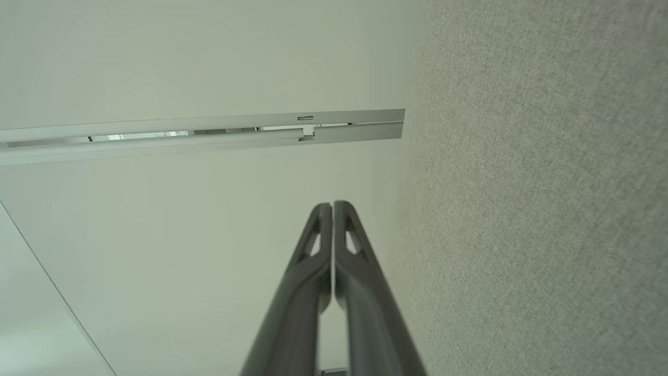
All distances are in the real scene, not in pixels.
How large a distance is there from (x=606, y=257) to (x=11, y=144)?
1.037m

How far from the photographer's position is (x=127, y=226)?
86.9 centimetres

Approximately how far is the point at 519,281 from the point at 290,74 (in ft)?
2.017

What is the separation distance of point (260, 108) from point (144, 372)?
119.3 cm

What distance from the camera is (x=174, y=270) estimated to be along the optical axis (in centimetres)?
97.5

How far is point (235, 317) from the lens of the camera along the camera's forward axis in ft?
3.680

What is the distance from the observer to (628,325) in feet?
0.441

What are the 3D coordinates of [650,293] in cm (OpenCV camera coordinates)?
(11.9, 4.0, 12.6)

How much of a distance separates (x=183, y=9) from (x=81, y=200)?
55.1 cm

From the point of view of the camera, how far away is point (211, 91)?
0.700m

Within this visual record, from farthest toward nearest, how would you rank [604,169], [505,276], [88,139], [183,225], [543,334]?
1. [183,225]
2. [88,139]
3. [505,276]
4. [543,334]
5. [604,169]

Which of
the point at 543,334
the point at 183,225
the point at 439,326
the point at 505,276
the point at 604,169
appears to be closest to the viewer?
the point at 604,169

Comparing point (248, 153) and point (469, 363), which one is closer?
point (469, 363)

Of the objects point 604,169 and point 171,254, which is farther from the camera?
point 171,254

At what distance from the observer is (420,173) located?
13.63 inches

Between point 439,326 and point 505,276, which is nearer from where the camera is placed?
point 505,276

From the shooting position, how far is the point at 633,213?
0.426 ft

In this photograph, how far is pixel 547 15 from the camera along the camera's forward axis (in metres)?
0.163

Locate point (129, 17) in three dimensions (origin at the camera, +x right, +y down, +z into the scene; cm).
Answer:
(-38.7, -32.4, 60.6)

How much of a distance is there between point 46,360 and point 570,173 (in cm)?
168.6

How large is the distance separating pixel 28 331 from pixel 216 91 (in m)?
1.121

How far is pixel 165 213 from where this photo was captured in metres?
0.859

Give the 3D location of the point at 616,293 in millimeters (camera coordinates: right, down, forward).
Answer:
(117, 43, 139)
